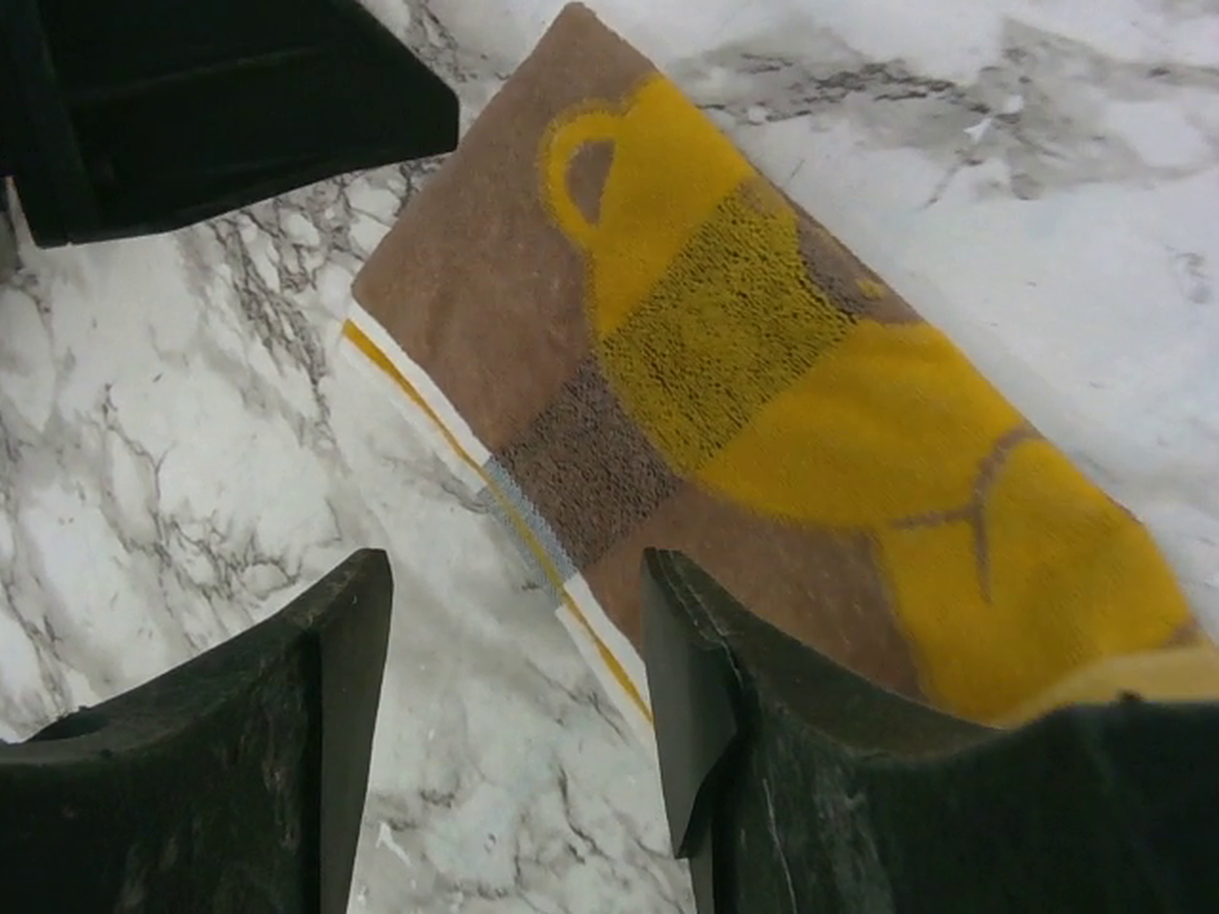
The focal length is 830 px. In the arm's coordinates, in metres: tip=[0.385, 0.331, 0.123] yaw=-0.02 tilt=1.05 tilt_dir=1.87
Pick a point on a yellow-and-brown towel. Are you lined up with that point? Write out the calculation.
Yellow-and-brown towel: at (698, 395)
Going straight down, the gripper lands at: (703, 554)
Gap right in the picture: about 0.005 m
Gap up in the picture: about 0.044 m
Picture right, in the arm's axes = (cos(yaw), sin(yaw)) = (cos(-0.02), sin(-0.02)) = (1.000, -0.020)
Picture up, in the arm's axes = (-sin(yaw), cos(yaw)) = (0.020, 1.000)
Move = gap right * picture right + gap up * picture up = 0.005 * (1.000, -0.020) + 0.044 * (0.020, 1.000) = (0.006, 0.044) m
Target = tip + move = (0.385, 0.331) + (0.006, 0.044) = (0.391, 0.375) m
Distance to move = sqrt(0.006^2 + 0.044^2) = 0.044 m
Lined up (within 0.02 m)? 0.044 >= 0.02, so no
